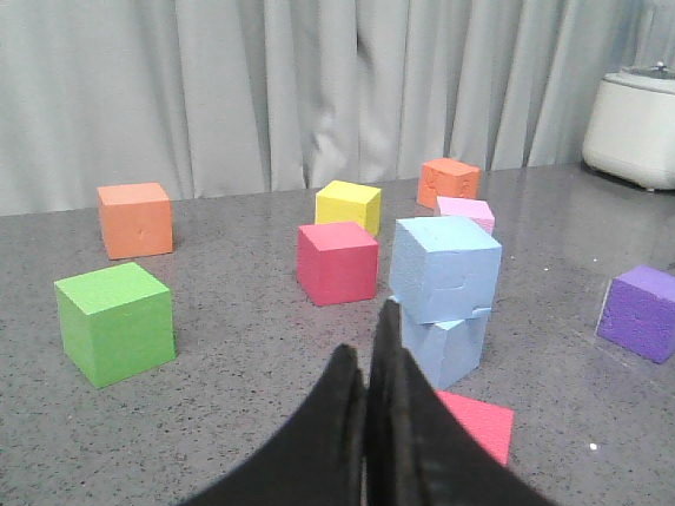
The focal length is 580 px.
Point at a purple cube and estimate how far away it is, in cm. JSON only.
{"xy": [650, 309], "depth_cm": 50.6}
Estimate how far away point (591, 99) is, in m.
1.09
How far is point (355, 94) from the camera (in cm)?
84.0
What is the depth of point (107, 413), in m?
0.40
